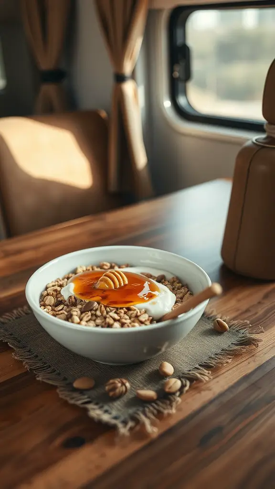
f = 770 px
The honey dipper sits 24.9 inches from the camera.
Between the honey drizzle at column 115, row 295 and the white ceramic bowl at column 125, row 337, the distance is 3.0 inches.
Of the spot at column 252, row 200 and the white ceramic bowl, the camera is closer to the white ceramic bowl.
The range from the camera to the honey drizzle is 27.5 inches.
